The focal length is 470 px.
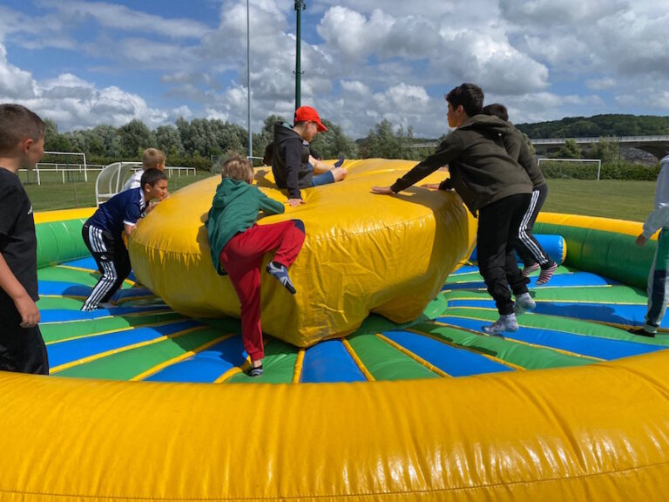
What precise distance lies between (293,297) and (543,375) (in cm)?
135

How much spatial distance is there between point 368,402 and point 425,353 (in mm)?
1345

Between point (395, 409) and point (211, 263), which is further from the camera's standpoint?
point (211, 263)

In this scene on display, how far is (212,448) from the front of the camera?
3.84 feet

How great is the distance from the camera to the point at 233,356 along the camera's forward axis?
263 cm

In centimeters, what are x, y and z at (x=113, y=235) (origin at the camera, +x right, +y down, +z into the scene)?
(-168, -12, 360)

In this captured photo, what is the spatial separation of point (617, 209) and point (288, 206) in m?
12.5

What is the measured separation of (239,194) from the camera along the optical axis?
8.20 feet

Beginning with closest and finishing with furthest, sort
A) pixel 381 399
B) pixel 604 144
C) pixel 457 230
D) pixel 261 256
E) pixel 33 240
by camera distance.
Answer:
pixel 381 399, pixel 33 240, pixel 261 256, pixel 457 230, pixel 604 144

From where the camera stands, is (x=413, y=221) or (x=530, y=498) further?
(x=413, y=221)

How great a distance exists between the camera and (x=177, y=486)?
3.65ft

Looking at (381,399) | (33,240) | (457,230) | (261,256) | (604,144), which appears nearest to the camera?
(381,399)

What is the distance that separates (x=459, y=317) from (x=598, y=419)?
2.11 m

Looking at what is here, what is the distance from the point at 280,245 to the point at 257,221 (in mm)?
415

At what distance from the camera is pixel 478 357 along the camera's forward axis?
2.43 metres

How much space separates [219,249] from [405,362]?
109 centimetres

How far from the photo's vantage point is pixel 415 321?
3127mm

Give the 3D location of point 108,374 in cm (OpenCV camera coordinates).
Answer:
(-108, 59, 226)

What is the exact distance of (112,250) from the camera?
11.8ft

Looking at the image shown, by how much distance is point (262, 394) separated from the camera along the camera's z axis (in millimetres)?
1341

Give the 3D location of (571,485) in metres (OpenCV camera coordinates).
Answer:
(0.57, 0.56, 1.13)

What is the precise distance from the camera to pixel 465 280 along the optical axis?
443 cm

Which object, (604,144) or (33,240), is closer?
(33,240)
